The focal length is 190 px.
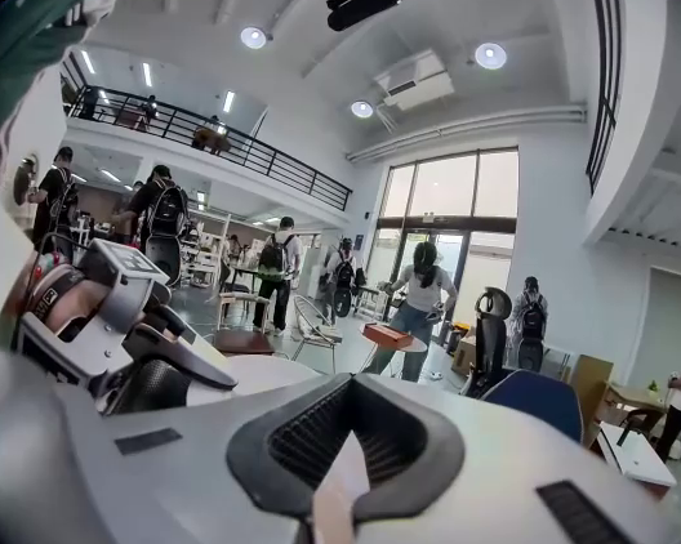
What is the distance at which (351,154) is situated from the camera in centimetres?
483.8

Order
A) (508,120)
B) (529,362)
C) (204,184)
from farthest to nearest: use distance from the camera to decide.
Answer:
1. (204,184)
2. (508,120)
3. (529,362)

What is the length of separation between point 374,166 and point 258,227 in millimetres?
3352

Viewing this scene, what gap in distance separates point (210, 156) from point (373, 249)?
158.73 inches

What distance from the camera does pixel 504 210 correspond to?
264.4 centimetres

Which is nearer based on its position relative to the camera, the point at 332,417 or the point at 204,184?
the point at 332,417

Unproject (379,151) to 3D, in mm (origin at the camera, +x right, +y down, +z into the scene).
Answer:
(943, -3028, 4359)

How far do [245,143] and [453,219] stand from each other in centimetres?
447.0

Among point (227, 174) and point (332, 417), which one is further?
point (227, 174)

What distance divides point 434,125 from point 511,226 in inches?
100.62

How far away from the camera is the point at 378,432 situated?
0.075 metres

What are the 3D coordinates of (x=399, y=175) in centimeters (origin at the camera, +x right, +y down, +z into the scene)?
(145.4, -244.4, 449.8)

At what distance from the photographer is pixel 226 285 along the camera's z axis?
243.5 cm

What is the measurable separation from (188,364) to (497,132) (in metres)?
4.749

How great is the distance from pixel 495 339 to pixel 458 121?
4100 millimetres

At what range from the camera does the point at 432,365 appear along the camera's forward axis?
2.287 meters

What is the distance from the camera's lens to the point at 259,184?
370.1cm

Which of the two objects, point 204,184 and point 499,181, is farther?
point 204,184

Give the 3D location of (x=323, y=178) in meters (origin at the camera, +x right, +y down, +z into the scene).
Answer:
(-0.463, -2.367, 4.671)

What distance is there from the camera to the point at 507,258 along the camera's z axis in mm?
2570

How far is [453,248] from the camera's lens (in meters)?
3.343

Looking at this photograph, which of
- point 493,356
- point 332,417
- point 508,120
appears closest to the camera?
point 332,417

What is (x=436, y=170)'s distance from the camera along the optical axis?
376.1 centimetres
